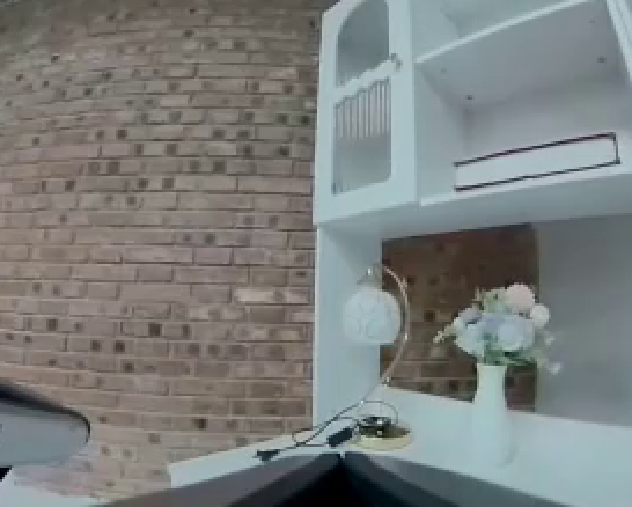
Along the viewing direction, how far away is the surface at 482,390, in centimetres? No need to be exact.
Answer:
59
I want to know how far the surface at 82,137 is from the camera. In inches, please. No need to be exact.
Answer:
44
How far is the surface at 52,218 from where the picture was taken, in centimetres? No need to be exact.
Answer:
107
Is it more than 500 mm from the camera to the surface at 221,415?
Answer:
Yes
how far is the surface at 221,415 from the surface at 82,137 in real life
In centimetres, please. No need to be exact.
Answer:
106
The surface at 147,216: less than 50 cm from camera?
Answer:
No
